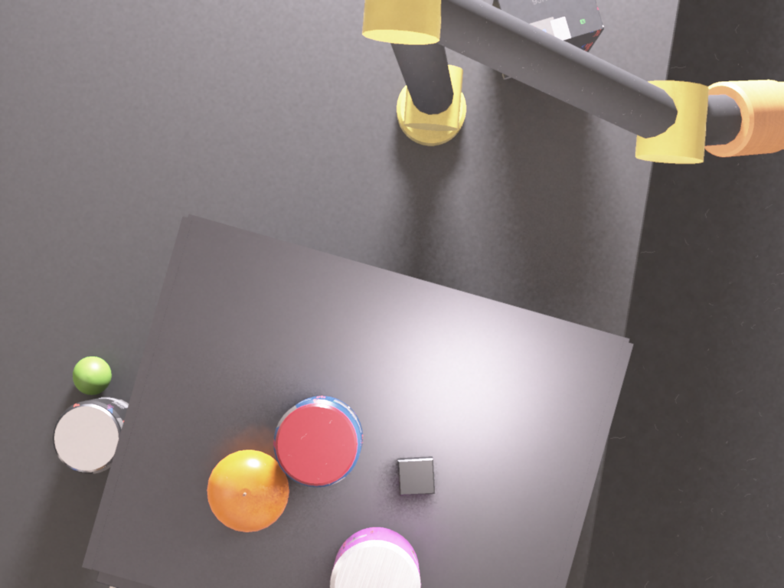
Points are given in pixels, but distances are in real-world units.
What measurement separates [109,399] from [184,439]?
414 mm

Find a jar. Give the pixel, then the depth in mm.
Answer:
(89,434), 1864 mm

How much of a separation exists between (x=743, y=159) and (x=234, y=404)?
51.63 inches

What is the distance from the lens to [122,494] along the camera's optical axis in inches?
61.58

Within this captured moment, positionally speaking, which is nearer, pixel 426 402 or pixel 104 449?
pixel 426 402

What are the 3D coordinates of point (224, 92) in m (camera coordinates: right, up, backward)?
(-0.190, 0.229, -2.021)

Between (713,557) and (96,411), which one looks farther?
(713,557)

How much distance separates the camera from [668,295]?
2.65m

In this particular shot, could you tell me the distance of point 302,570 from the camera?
1.56 m

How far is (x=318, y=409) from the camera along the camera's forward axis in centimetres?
144.4

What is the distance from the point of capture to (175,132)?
2.02 meters

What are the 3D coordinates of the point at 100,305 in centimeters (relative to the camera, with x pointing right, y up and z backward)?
(-33.0, -1.3, -201.4)

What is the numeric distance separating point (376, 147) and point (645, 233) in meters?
0.75

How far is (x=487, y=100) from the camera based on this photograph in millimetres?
2020

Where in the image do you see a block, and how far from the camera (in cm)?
[416,475], 153.4 cm

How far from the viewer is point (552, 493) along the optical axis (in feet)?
5.13

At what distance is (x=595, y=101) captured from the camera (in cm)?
146.3

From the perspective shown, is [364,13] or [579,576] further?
[579,576]

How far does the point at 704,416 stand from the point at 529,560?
1.14 m
